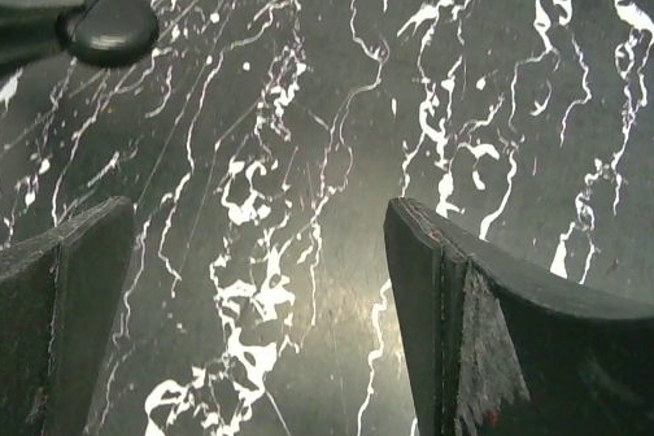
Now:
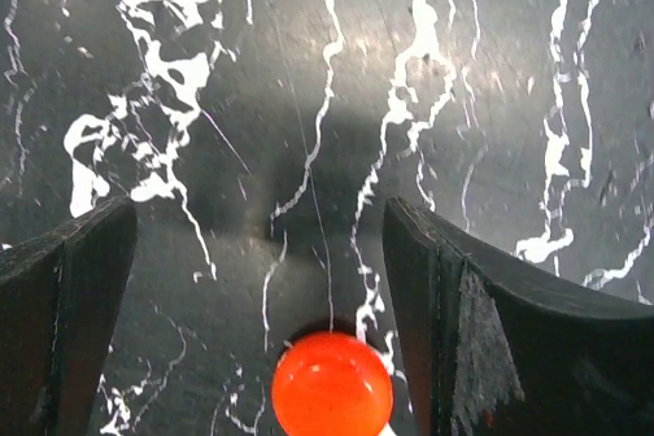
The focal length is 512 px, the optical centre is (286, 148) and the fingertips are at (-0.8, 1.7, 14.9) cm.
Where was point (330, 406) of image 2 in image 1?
out of view
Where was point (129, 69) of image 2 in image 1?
[212, 347]
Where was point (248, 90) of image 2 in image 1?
[305, 379]
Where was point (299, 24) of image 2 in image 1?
[350, 330]
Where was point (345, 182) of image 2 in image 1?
out of view
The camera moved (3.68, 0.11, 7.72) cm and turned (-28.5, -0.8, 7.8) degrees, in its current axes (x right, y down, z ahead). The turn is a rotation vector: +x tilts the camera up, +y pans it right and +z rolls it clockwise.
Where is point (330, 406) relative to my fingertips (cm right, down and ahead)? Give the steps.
Same point in image 1: out of view, so can't triangulate
Estimated depth ≈ 20.0 cm
Right of the camera = (x − centre x) × depth ÷ focal length = (330 − 286) × 20.0 ÷ 512 = 1.7 cm
Down from the camera = (y − centre y) × depth ÷ focal length = (406 − 148) × 20.0 ÷ 512 = 10.1 cm
Offset = (right, down, depth) − fingertips = (1.7, 10.1, 20.0) − (-0.8, 1.7, 14.9) = (2.5, 8.4, 5.1) cm
If I closed now, would that point be between the fingertips? no
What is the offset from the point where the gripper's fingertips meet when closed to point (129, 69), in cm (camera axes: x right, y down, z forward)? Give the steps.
Same point in image 1: (212, 347)
Lens distortion: small
Corrected for the turn = (212, 347) rotated by (28.5, 0.8, -7.8) degrees = (233, 91)
Disparity in x = 233 − 129 = 104 px
Pixels from centre = 233 − 286 = -53 px
Depth = (focal length × move right − pixels from centre × move ahead) ÷ disparity = (512 × 3.68 − (-53) × 7.72) ÷ 104 = (1884.16 − (-409.16)) ÷ 104 = 2293.32 ÷ 104 = 22.1 cm
Right of the camera = (x − centre x) × depth ÷ focal length = (129 − 286) × 22.1 ÷ 512 = -6.8 cm
Down from the camera = (y − centre y) × depth ÷ focal length = (69 − 148) × 22.1 ÷ 512 = -3.4 cm
Offset = (right, down, depth) − fingertips = (-6.8, -3.4, 22.1) − (-0.8, 1.7, 14.9) = (-6.0, -5.1, 7.2) cm
If I closed now, would that point be between the fingertips? no
